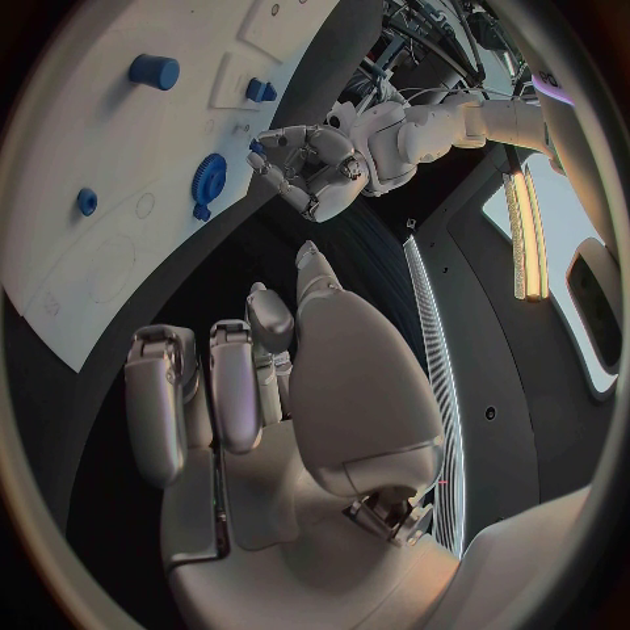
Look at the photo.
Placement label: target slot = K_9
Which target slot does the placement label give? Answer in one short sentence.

The target slot is K_9.

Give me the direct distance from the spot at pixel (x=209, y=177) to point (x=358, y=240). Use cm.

147 centimeters

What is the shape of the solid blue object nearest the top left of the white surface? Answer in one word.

Cylinder

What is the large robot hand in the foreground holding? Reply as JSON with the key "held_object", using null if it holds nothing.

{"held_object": null}

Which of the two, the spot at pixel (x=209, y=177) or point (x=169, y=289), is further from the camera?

point (x=169, y=289)

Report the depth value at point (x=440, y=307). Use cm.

196 centimeters

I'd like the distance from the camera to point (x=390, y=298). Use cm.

151 centimeters

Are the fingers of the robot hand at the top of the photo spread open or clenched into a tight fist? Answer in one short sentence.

They are spread open rather than clenched into a fist.

